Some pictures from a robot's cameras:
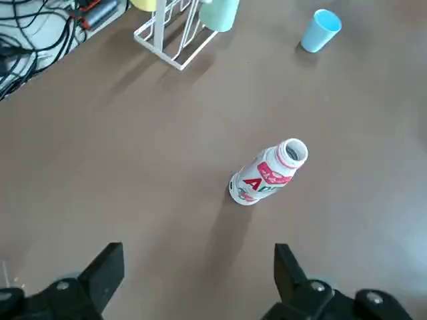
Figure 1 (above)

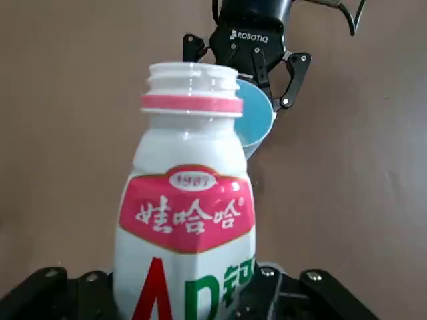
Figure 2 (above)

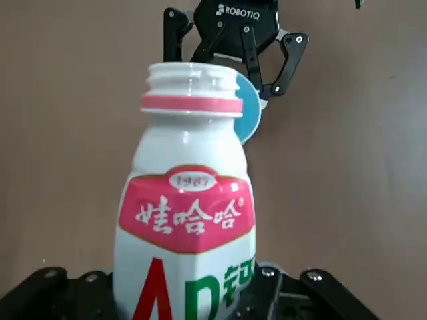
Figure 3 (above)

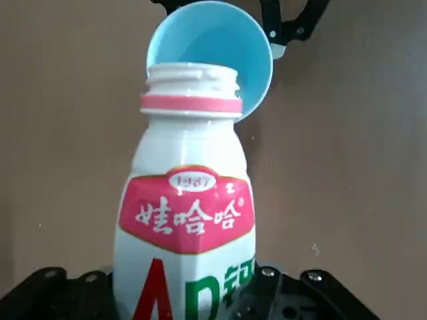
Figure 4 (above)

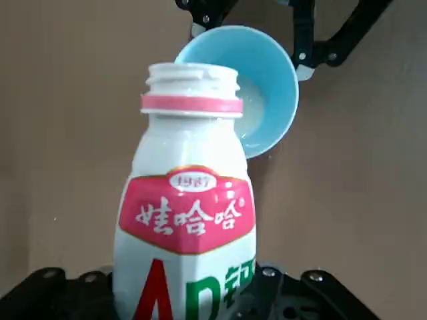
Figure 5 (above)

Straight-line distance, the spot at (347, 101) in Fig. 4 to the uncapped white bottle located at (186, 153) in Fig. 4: 21 cm.
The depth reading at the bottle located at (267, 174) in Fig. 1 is 37 cm.
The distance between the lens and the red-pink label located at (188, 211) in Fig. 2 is 8 cm.
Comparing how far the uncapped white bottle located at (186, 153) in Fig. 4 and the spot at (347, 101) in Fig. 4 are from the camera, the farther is the spot at (347, 101) in Fig. 4.
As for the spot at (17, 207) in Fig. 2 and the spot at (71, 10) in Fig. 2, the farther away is the spot at (71, 10) in Fig. 2.
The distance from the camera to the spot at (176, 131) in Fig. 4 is 9 cm.
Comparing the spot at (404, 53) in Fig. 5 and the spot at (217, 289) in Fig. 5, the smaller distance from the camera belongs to the spot at (217, 289) in Fig. 5.
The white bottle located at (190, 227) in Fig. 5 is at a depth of 9 cm.
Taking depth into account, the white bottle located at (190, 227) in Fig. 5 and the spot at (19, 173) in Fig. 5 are 24 cm apart.
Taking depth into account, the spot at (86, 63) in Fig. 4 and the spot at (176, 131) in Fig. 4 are 20 cm apart.
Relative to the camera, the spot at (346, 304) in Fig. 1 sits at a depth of 9 cm.
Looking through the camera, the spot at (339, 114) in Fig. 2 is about 35 cm away.
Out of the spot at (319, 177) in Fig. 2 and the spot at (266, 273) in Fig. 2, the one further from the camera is the spot at (319, 177) in Fig. 2.
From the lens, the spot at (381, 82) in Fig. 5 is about 22 cm away.
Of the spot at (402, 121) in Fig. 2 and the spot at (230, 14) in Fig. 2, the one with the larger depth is the spot at (402, 121) in Fig. 2.
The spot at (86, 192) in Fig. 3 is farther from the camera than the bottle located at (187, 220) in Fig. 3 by 18 cm.
